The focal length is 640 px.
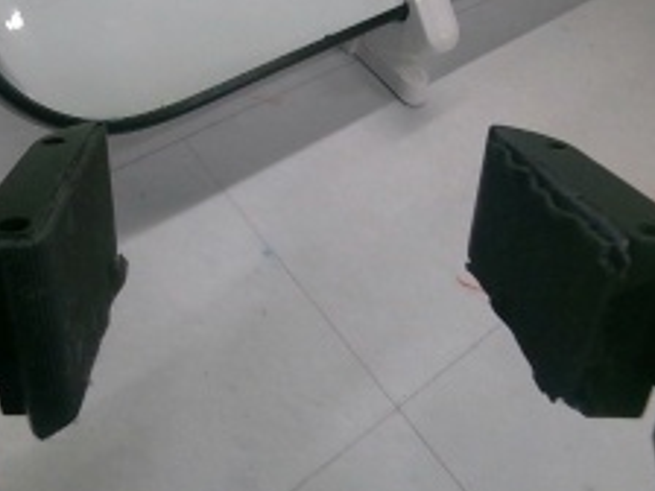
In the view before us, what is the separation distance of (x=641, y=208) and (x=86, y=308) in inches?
3.02

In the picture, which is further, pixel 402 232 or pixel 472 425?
pixel 402 232

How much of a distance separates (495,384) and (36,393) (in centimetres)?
11.5

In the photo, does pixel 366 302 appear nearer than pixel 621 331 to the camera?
No

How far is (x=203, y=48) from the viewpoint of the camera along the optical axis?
0.145 m

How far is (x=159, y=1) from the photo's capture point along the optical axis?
137 millimetres

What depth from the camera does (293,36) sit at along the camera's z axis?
15.9 centimetres

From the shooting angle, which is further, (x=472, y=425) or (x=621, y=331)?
(x=472, y=425)

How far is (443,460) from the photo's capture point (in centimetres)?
14.9

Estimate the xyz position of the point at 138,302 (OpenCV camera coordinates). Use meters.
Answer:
(-0.046, 0.014, 0.150)

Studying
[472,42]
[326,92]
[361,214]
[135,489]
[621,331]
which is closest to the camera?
[621,331]

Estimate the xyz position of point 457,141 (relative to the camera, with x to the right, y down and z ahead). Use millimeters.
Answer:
(40, -32, 201)

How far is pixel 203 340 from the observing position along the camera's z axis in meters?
0.149

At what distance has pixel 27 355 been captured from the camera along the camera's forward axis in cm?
7.7

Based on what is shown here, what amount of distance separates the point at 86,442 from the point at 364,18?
0.412ft

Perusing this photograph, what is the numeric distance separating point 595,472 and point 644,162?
0.108m

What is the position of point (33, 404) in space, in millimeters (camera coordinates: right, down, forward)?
(-39, 21, 81)

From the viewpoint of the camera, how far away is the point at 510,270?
0.105 m

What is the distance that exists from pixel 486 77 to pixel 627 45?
6.6 centimetres

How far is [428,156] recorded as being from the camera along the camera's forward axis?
19.5 cm

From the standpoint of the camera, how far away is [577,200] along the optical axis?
90mm

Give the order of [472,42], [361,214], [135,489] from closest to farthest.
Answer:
[135,489] → [361,214] → [472,42]

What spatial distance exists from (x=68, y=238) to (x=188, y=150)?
0.097m
